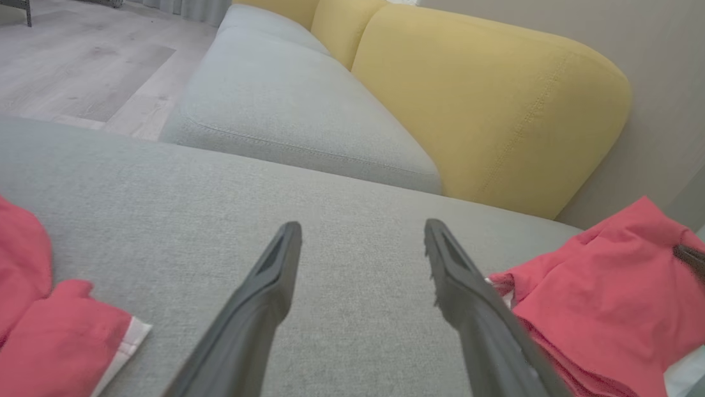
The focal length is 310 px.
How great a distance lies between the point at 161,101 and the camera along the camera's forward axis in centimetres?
128.1

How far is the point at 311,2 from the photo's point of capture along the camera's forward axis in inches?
94.15

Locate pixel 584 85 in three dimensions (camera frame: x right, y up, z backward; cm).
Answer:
(44.0, 21.4, -57.1)

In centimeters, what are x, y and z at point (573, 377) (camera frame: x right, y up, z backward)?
(14.9, -12.1, -20.0)

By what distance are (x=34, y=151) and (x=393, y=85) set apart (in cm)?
97.7

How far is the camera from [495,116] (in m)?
0.64

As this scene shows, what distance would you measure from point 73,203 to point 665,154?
3.075 ft

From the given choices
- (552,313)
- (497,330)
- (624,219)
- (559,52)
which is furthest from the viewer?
(559,52)

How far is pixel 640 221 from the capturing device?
27.8cm

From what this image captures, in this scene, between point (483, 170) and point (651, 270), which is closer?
point (651, 270)

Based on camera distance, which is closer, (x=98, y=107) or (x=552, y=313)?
(x=552, y=313)

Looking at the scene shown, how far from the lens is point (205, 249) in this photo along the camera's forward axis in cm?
22.6

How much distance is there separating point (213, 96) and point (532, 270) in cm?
56.9

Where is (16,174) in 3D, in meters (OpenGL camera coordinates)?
(-0.258, 0.018, -0.233)

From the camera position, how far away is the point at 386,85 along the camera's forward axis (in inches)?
44.22

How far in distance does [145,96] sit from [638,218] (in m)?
1.54

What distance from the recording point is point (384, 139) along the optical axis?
664 millimetres

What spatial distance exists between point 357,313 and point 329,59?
4.330ft

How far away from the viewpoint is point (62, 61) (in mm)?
1284

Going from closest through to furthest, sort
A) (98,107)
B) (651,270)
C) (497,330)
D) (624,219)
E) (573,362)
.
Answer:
(497,330) → (573,362) → (651,270) → (624,219) → (98,107)

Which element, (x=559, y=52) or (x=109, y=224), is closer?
(x=109, y=224)

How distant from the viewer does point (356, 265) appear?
0.857 feet

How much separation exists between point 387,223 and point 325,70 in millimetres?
868
